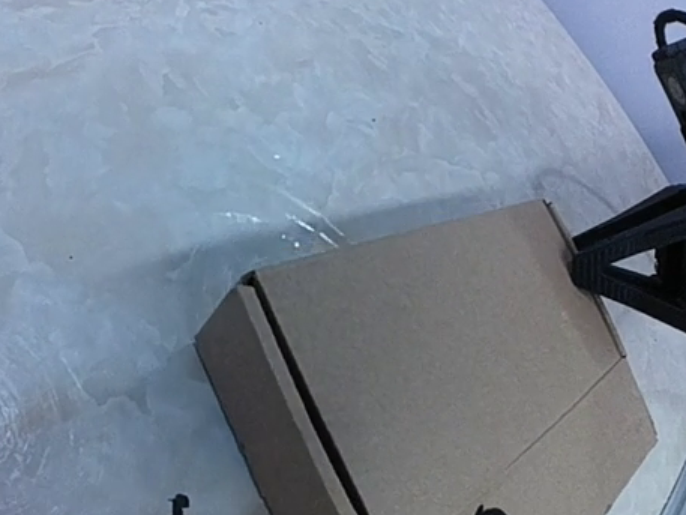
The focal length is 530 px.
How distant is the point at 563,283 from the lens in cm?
23.5

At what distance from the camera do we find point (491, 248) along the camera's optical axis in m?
0.215

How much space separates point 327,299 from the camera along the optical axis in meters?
0.161

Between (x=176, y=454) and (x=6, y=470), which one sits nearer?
(x=6, y=470)

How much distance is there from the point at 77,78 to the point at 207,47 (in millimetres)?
74

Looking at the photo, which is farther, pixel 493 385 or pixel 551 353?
pixel 551 353

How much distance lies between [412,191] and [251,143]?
0.302 ft

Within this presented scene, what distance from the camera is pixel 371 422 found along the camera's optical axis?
14.9 cm

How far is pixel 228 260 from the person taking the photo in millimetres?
209

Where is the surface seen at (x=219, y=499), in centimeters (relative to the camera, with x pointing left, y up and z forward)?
(4.2, -8.3, 16.6)

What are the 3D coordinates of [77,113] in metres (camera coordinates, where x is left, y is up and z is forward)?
(0.113, 0.062, 0.201)

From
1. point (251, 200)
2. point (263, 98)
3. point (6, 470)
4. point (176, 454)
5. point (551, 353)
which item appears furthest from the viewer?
point (263, 98)

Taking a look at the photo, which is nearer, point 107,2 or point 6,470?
point 6,470

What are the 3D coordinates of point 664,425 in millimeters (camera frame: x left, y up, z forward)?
(-237, -121, 327)

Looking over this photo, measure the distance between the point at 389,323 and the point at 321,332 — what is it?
2.5 cm

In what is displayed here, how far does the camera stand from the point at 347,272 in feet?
0.555

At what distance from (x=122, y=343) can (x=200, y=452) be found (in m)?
0.047

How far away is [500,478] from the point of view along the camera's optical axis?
0.534ft

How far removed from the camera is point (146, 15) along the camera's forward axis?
0.244 meters

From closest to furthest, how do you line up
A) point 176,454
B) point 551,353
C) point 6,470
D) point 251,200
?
point 6,470
point 176,454
point 551,353
point 251,200

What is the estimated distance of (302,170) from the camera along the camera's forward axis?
0.823 ft

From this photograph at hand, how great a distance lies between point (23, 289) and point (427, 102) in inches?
10.32

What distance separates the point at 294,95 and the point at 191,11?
0.076 meters
